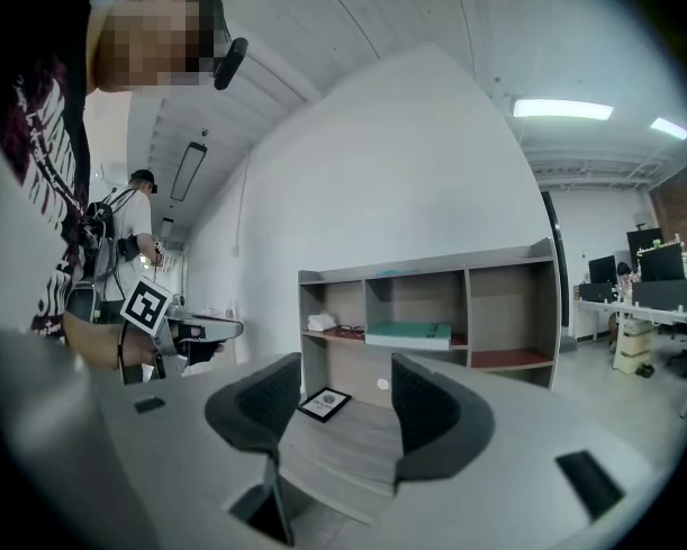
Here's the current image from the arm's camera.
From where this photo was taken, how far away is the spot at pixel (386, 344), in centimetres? 45.4 centimetres.
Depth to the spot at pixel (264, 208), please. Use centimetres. The spot at pixel (264, 208) sits about 115.2 centimetres away.
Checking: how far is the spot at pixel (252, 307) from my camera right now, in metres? Close to 1.162 metres.
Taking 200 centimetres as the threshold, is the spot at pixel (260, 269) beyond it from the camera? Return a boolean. False
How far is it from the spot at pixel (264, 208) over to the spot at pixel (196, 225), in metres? The distance is about 2.783 metres.
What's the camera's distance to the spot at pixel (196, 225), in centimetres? I'd say 265.2 centimetres.
